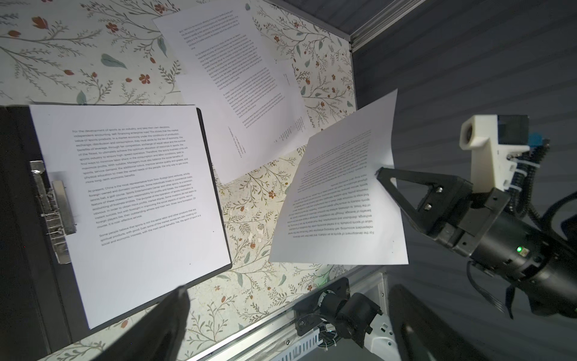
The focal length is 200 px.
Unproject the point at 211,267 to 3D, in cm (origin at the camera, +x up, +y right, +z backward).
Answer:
(-15.7, -14.9, -39.1)

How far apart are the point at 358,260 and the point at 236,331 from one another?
318mm

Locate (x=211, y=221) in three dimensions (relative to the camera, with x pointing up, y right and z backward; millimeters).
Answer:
(-75, -151, -396)

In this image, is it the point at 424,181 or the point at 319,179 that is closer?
the point at 424,181

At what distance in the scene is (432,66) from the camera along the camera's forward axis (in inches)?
22.64

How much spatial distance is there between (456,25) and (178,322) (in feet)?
2.570

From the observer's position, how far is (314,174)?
34.9cm

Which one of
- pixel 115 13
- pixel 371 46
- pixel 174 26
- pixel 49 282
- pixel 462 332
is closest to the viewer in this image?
pixel 49 282

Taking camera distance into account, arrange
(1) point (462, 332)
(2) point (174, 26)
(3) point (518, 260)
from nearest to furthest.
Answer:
(3) point (518, 260) < (2) point (174, 26) < (1) point (462, 332)

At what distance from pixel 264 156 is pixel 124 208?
0.894 ft

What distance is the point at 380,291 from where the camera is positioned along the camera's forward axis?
0.704 m

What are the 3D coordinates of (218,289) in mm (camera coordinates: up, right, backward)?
(-200, -137, -399)

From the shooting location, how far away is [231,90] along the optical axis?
1.450ft

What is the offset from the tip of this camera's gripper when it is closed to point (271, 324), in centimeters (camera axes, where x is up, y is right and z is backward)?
(-25.3, -3.8, -36.4)

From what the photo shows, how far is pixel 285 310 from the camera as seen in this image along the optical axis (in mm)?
483

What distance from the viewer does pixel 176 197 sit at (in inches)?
14.35

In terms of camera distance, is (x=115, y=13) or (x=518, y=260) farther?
(x=115, y=13)

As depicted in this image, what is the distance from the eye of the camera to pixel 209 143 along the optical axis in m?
0.407

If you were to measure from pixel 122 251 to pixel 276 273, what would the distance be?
0.299m

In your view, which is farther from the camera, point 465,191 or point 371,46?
point 371,46

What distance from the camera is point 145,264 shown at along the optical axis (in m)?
0.332

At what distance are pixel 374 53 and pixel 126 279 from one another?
879 millimetres

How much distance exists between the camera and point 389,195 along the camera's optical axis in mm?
257

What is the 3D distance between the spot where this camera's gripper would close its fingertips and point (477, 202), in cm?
21.4

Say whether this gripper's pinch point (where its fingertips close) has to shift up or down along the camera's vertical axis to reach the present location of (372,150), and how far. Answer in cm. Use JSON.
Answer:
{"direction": "up", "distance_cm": 8.9}

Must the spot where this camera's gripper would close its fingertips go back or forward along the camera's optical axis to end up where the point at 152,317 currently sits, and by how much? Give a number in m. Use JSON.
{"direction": "back", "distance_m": 0.021}

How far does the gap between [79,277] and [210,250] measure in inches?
7.06
